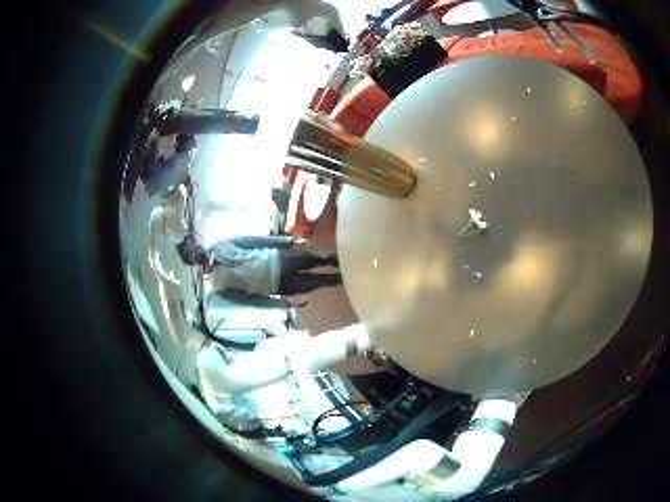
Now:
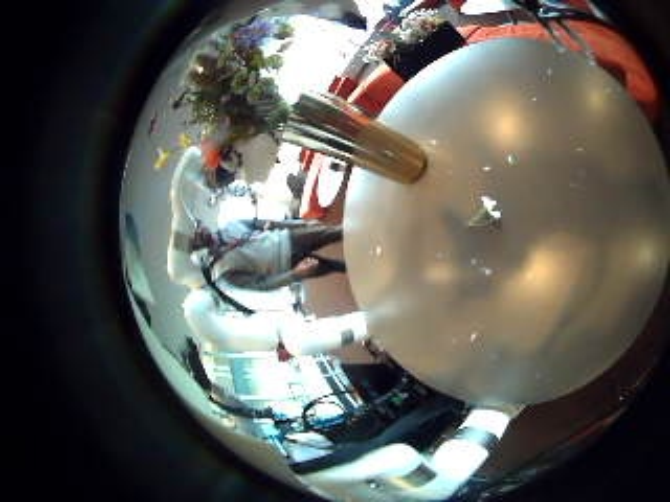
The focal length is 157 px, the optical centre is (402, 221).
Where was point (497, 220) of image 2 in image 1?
[484, 230]
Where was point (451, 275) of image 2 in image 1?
[445, 281]
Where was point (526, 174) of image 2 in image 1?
[508, 187]
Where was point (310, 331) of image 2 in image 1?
[311, 346]
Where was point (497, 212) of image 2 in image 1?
[483, 222]
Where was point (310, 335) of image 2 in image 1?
[312, 350]
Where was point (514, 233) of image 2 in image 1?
[500, 239]
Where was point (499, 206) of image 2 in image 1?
[485, 217]
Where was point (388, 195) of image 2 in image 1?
[380, 210]
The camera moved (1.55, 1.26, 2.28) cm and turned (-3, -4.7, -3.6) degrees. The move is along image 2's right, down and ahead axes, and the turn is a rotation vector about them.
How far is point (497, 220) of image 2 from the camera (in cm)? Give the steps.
Same point in image 1: (484, 230)
Lens distortion: too large to triangulate
Estimated depth ≈ 22.2 cm
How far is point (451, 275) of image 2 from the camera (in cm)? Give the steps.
Same point in image 1: (445, 281)
Lens distortion: small
With the camera's turn undone = (445, 281) rotated by (3, 4.7, 3.6) degrees = (455, 276)
Disparity in x = 455 − 451 = 4 px, too small to triangulate
Estimated depth ≈ 26.5 cm
